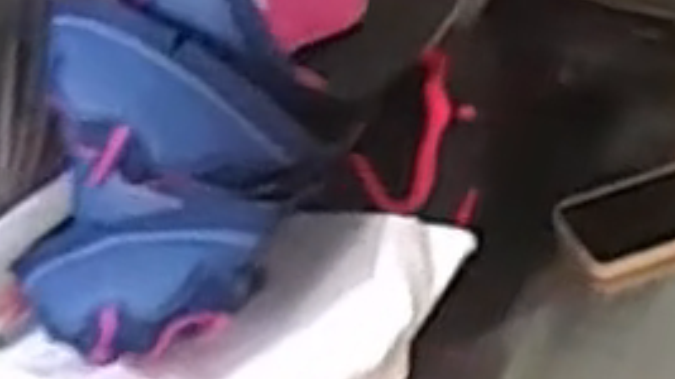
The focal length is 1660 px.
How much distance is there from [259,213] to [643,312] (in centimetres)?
34.5

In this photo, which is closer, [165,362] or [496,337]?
[165,362]

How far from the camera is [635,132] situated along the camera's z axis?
3.724ft

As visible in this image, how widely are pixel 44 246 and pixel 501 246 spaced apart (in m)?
0.327

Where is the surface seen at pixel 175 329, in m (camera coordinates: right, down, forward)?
(-0.087, 0.076, 0.901)

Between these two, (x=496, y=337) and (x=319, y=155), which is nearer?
(x=319, y=155)

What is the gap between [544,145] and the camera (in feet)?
3.721

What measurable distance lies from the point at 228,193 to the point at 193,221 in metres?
0.024

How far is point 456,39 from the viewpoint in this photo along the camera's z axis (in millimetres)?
1123

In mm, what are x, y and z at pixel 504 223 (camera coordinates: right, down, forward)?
(115, 23, 1138)

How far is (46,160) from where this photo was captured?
1.029 m

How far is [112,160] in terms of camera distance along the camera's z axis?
0.890 m

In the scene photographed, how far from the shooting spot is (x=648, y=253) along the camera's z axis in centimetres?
112.2

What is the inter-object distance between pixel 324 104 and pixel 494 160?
235 millimetres

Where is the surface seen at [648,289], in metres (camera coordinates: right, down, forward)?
(0.213, 0.068, 1.126)

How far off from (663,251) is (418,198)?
0.702 ft

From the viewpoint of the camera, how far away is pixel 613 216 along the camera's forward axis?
1133 mm

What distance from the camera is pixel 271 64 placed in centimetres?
92.2

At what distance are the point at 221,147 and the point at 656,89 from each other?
1.197 feet

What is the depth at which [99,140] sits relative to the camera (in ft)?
2.967
